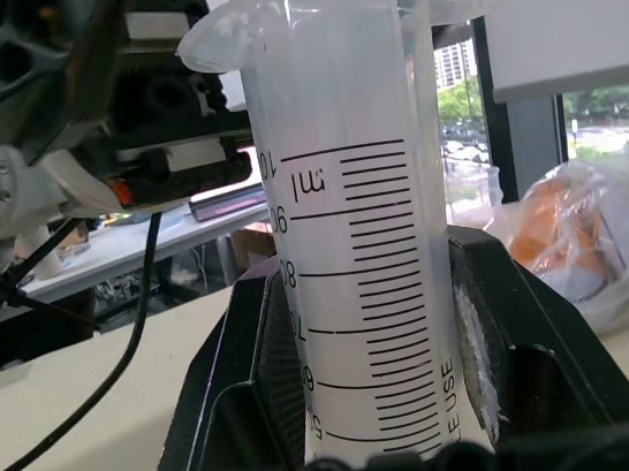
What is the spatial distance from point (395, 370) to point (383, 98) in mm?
45

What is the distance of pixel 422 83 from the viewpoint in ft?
0.245

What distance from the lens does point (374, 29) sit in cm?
7.0

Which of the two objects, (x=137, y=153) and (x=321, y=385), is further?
(x=137, y=153)

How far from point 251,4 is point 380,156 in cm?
3.3

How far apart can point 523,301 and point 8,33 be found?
95mm

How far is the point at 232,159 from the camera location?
0.148 metres

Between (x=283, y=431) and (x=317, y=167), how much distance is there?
41 millimetres

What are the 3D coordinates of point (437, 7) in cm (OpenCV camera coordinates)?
(2.2, -4.1, 8.1)

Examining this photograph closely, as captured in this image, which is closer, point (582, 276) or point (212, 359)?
point (212, 359)

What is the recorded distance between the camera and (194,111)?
0.132 meters

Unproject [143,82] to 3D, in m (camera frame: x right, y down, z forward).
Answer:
(-0.046, -0.041, 0.124)

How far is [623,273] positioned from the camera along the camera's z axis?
0.295 meters

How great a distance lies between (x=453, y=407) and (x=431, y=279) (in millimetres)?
27

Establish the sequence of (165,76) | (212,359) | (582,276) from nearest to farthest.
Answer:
1. (212,359)
2. (165,76)
3. (582,276)

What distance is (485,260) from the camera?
2.94 inches

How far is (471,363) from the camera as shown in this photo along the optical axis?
78 mm

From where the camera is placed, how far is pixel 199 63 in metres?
0.091

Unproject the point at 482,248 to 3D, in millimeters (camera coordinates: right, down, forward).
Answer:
(29, 2, 77)

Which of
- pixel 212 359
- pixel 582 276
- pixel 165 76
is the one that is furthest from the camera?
pixel 582 276

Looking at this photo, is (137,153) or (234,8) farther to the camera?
(137,153)

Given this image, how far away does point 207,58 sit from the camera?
8.8cm

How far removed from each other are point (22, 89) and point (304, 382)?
79 millimetres
